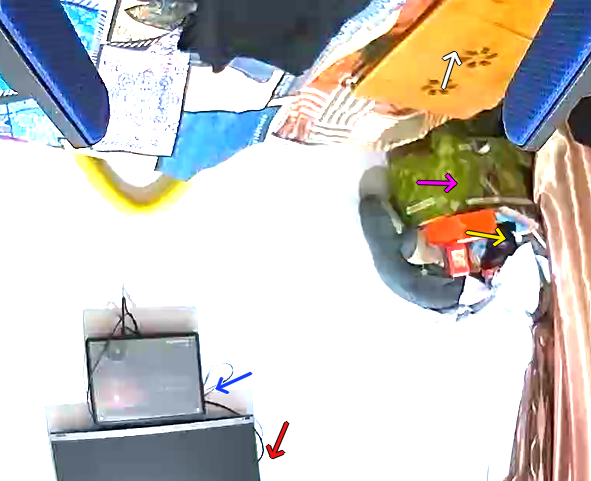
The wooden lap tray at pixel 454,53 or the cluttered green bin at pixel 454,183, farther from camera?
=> the cluttered green bin
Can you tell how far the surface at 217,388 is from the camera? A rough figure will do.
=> 1.6m
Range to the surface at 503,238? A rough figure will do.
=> 1.7m
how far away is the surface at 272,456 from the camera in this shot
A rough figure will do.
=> 1.7m
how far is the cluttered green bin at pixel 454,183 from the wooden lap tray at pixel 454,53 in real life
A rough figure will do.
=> 0.8m
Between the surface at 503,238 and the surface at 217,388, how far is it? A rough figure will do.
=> 1.2m
